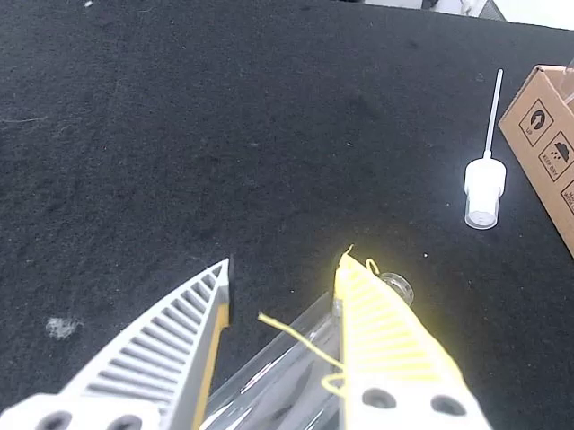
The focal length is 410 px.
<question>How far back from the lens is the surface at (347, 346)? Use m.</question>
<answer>It's 0.096 metres away.</answer>
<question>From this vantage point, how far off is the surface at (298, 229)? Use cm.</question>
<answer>About 23.7 centimetres.</answer>
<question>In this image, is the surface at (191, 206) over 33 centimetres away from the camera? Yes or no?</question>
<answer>No</answer>
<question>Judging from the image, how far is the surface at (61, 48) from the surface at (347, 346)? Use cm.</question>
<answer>Somewhere around 32.9 centimetres.</answer>
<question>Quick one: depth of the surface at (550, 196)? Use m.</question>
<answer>Approximately 0.259 metres.</answer>
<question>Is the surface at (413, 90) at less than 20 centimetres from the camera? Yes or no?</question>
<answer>No</answer>
